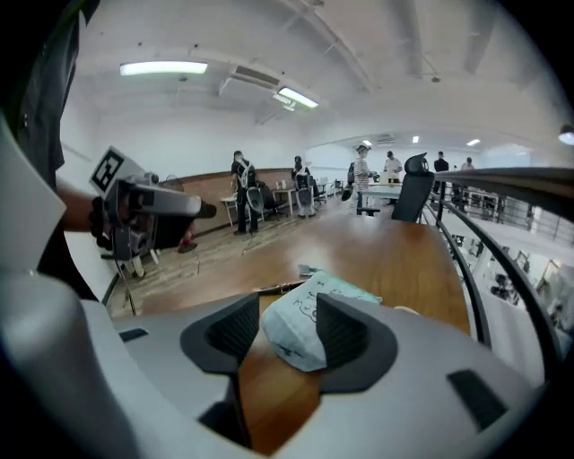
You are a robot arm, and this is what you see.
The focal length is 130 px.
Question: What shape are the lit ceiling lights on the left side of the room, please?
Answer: They are long, narrow rectangles.

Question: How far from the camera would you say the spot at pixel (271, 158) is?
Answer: 3.75 m

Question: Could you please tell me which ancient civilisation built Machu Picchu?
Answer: Machu Picchu was built by the Inca civilisation.

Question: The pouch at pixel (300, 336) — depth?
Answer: 0.13 m

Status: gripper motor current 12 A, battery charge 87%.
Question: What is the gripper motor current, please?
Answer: 12 A

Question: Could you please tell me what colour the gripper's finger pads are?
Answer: Black

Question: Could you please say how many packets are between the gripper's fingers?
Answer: There is one packet between the fingers.

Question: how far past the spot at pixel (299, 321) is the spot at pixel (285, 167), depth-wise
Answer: 4.01 m

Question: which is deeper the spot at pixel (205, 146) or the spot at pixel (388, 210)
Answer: the spot at pixel (388, 210)

